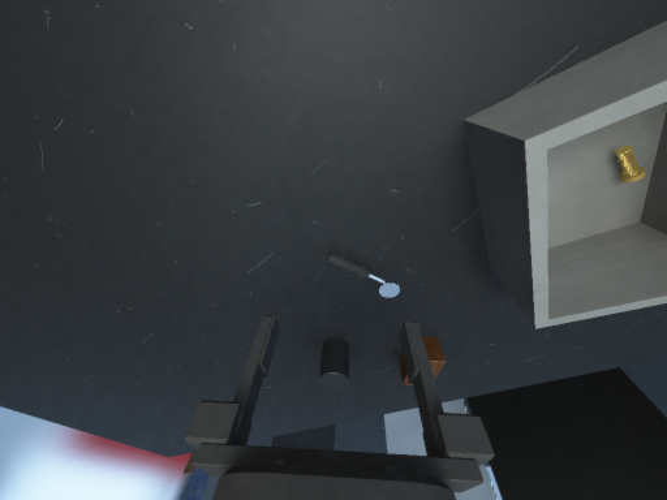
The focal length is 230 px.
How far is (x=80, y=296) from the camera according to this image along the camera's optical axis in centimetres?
25.1

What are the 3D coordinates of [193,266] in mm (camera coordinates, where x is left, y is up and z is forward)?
(129, -15, 213)

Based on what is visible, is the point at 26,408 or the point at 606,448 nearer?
the point at 26,408

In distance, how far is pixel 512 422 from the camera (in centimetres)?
140.7

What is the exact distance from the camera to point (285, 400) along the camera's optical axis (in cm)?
37.5

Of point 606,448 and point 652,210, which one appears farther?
point 606,448

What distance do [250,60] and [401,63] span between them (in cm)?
7.9

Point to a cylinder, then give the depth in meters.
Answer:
(335, 362), 0.239 meters

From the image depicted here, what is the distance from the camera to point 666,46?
0.285 ft

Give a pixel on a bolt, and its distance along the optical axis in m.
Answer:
(628,166), 0.130 m

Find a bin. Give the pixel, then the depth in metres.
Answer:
(584,185), 0.144 metres

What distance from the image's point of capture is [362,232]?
179mm

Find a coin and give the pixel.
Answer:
(388,289)

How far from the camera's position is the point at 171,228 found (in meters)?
0.19

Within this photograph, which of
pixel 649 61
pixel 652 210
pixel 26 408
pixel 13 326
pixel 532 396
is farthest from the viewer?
pixel 532 396

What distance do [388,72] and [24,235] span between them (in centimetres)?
32.5

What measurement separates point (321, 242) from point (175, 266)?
14.1 cm

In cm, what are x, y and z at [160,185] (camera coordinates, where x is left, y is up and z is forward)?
(12.5, 4.7, 16.8)

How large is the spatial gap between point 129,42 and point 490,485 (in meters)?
2.27

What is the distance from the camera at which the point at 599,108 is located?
0.08 m

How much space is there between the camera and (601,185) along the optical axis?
14.4 cm
